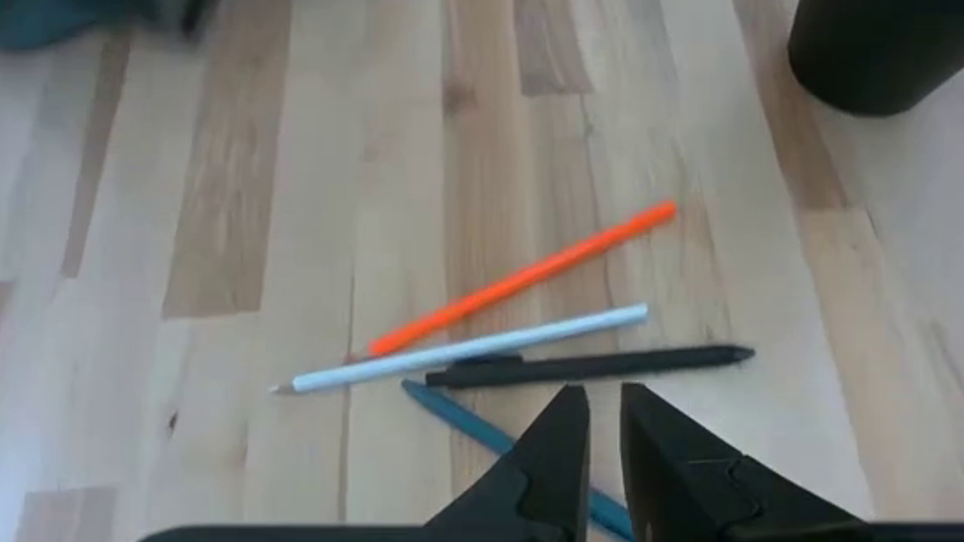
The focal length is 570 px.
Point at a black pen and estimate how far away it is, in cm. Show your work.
Position in the image: (505, 372)
Endpoints: (426, 377), (754, 354)
Size in pixels = √((754 − 426)² + (377 − 354)²) = 329 px
Physical size ≈ 14.7 cm
Distance = focal length × physical size / size in pixels = 570 × 14.7 / 329 = 25.5 cm
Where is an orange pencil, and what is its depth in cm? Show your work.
Position in the image: (540, 270)
Endpoints: (370, 351), (674, 206)
Size in pixels = √((674 − 370)² + (351 − 206)²) = 337 px
Physical size ≈ 16.2 cm
Distance = focal length × physical size / size in pixels = 570 × 16.2 / 337 = 27.4 cm
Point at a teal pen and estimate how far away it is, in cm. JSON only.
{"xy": [607, 511], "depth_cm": 23.1}
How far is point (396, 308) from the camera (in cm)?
26.9
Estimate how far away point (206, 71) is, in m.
0.321
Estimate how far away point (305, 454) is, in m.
0.244
